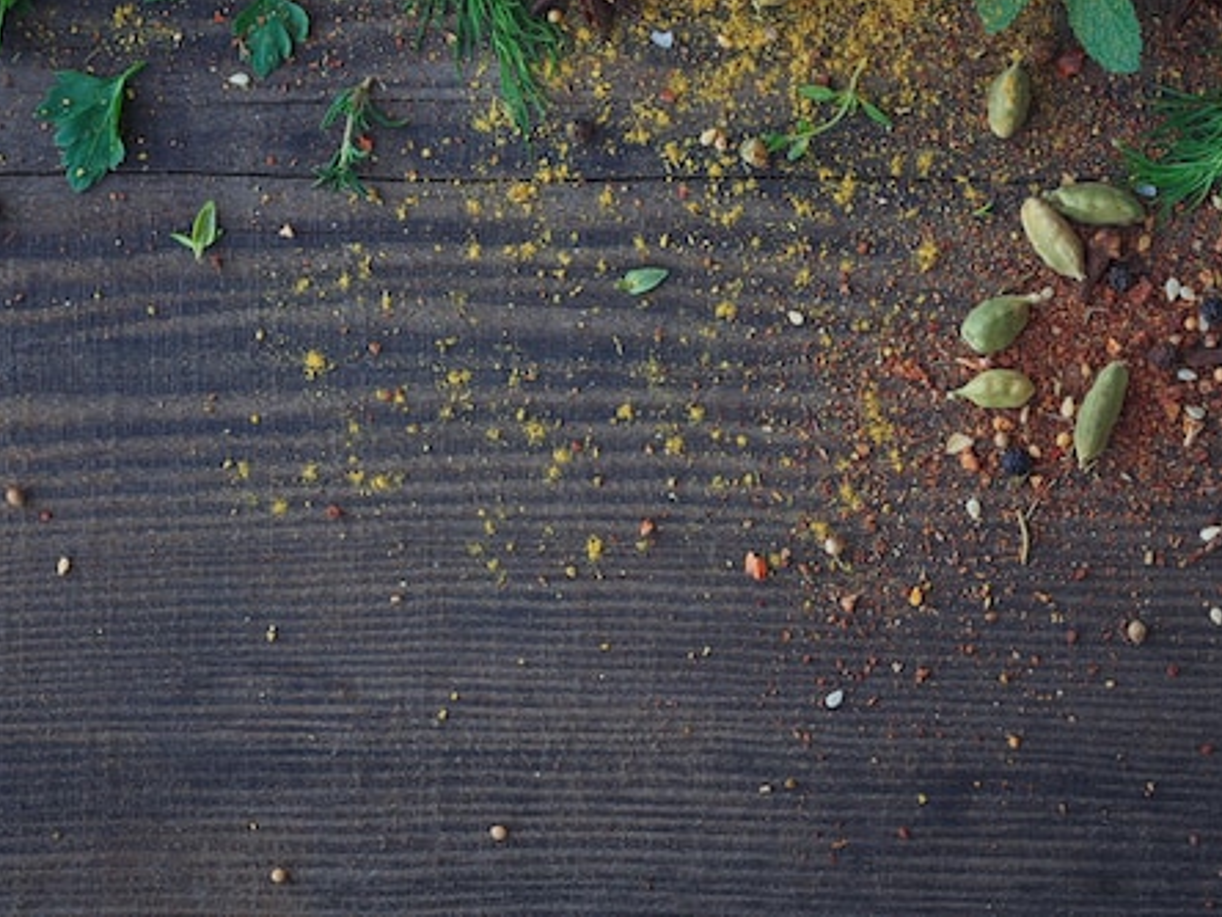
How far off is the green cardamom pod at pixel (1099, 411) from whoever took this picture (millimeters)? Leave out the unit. 430
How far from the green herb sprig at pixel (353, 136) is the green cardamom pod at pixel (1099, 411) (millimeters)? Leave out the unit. 134
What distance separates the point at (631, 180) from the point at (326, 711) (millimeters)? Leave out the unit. 105
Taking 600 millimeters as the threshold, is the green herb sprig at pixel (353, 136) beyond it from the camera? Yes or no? No.
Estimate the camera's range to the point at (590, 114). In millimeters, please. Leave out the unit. 438
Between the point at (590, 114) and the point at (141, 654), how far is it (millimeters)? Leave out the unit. 120
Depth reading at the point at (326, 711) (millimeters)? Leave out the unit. 437
